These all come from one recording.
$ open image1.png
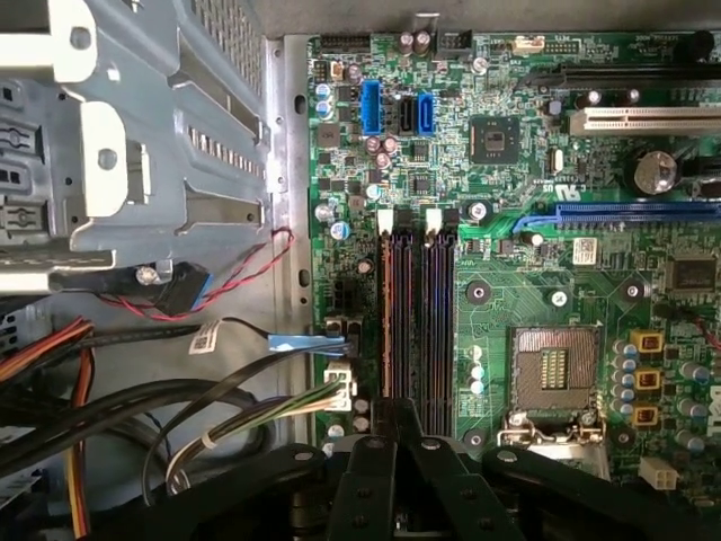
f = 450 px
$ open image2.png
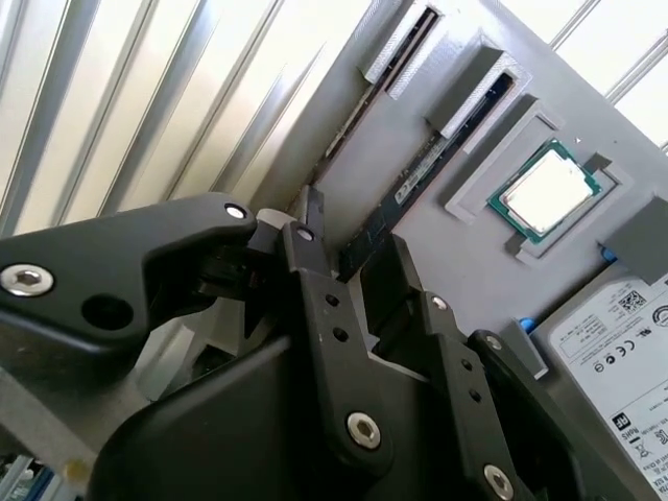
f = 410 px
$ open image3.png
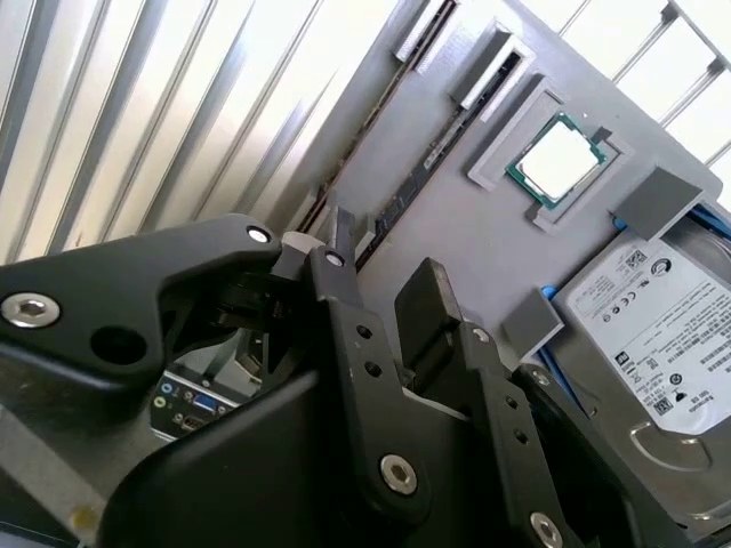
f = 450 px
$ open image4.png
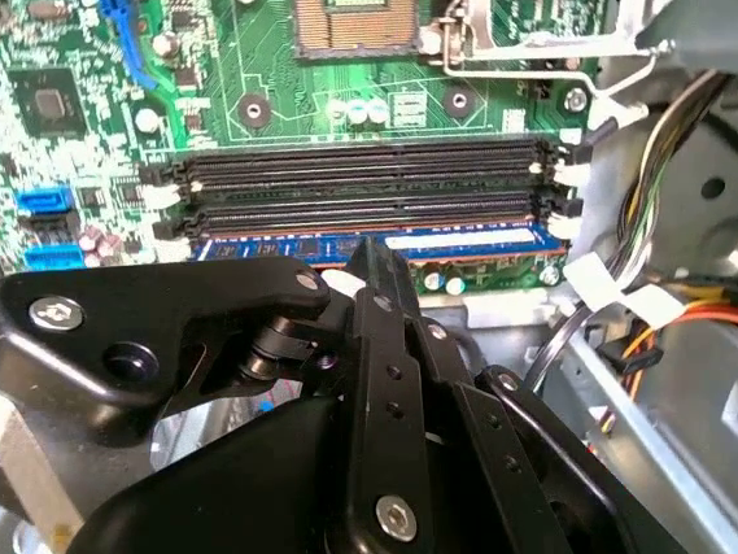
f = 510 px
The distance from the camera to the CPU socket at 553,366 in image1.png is 22 cm.
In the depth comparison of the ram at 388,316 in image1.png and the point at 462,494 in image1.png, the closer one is the point at 462,494 in image1.png.
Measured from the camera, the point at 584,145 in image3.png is 22 cm away.
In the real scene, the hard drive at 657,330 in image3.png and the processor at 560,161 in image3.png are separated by 9 cm, point to point.
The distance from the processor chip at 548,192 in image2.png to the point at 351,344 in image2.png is 14 cm.
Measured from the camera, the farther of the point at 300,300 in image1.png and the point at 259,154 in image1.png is the point at 300,300 in image1.png.
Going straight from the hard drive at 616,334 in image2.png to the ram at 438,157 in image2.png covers 12 cm.
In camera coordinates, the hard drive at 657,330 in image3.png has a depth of 21 cm.
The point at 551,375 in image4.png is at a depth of 25 cm.
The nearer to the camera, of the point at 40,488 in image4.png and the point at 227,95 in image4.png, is the point at 40,488 in image4.png.
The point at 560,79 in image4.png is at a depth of 19 cm.
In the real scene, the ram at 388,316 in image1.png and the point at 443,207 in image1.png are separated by 6 cm, point to point.
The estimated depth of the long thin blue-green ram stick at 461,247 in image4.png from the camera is 18 cm.
